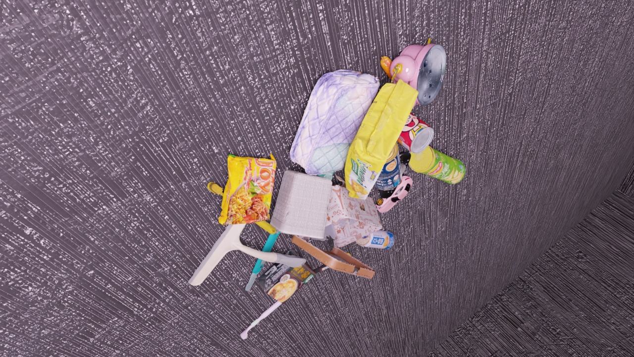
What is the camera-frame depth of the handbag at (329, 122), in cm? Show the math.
Edge pixels: (354, 71), (307, 174)
Real size across the line of sight ≈ 20.8 cm
Size in pixels = √((354 − 307)² + (174 − 71)²) = 113 px
Focal length ≈ 450 px
Distance = focal length × real size / size in pixels = 450 × 20.8 / 113 = 82.8 cm
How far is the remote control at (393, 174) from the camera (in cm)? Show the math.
Edge pixels: (402, 152), (381, 198)
Real size across the line of sight ≈ 12.6 cm
Size in pixels = √((402 − 381)² + (198 − 152)²) = 51 px
Distance = focal length × real size / size in pixels = 450 × 12.6 / 51 = 111.2 cm
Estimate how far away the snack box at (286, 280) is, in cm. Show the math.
Edge pixels: (269, 296), (306, 264)
Real size across the line of sight ≈ 11.8 cm
Size in pixels = √((306 − 269)² + (296 − 264)²) = 49 px
Distance = focal length × real size / size in pixels = 450 × 11.8 / 49 = 108.4 cm
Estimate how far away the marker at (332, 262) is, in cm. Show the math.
Edge pixels: (310, 254), (354, 271)
Real size across the line of sight ≈ 12.9 cm
Size in pixels = √((354 − 310)² + (271 − 254)²) = 47 px
Distance = focal length × real size / size in pixels = 450 × 12.9 / 47 = 123.5 cm
